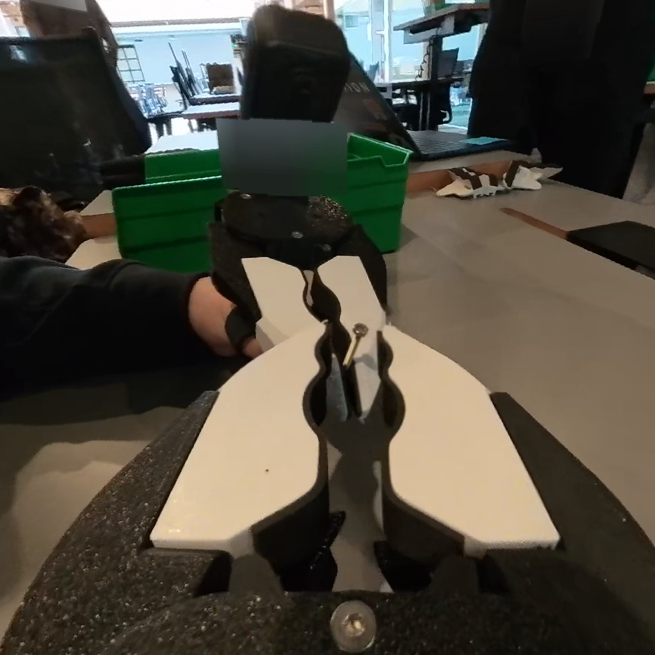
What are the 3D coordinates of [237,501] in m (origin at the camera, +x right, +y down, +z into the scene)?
(-0.015, 0.031, 0.067)

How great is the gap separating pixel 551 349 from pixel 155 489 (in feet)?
0.915

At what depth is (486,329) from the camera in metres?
0.300

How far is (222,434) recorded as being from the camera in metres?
0.082

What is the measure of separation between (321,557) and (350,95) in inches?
30.33

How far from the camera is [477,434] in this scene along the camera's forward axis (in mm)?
78

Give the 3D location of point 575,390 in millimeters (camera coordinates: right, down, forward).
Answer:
(158, 41, 232)

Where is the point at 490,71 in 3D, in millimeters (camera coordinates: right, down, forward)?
(386, -589, 935)

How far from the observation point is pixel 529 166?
67.4cm

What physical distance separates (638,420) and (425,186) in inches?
21.95

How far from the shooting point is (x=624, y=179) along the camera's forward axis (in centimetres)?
190.6

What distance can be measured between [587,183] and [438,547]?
1.091 metres

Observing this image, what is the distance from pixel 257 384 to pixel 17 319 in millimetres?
257

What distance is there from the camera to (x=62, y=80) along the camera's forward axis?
1.235 m

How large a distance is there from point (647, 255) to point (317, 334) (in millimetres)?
436

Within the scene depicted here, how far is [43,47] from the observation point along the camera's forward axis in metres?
1.210

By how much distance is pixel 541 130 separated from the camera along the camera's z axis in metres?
0.908

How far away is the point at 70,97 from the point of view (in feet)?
4.082
